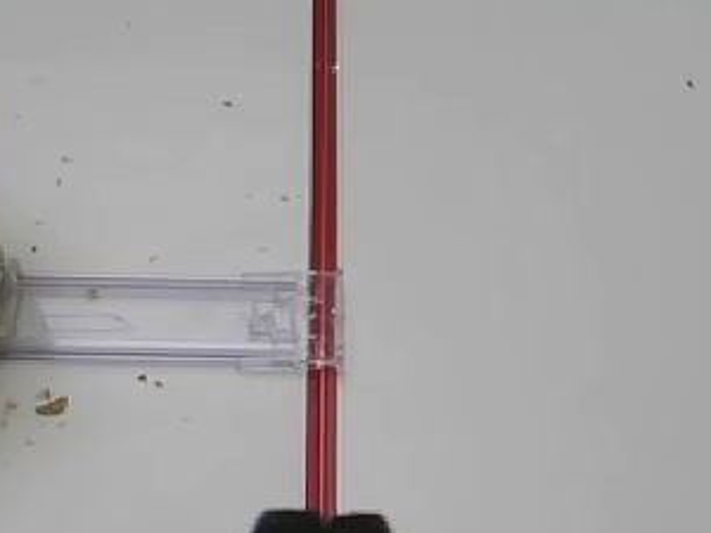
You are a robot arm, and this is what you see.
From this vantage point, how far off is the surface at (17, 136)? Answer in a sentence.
The camera is 40.3 cm from the surface at (17, 136).
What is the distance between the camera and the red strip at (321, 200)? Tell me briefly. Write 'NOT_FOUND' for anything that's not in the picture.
Looks like 39.2 cm.
